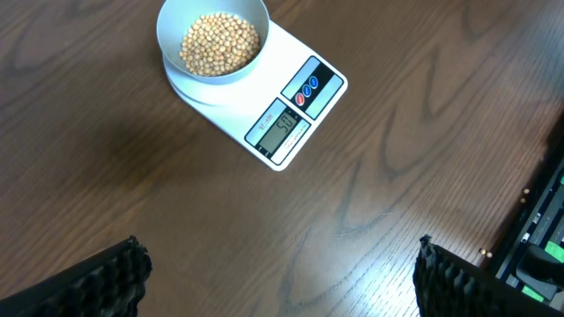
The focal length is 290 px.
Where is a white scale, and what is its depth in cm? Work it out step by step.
Location: (269, 109)
Edge pixels: (216, 124), (287, 32)
Size in the image = √((287 - 216)² + (124 - 32)²) = 116 px
True size ≈ 15.2 cm
Depth = focal length × true size / size in the image = 290 × 15.2 / 116 = 38.0 cm
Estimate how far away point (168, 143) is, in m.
0.365
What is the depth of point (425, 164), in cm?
37.3
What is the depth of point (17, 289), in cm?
32.9
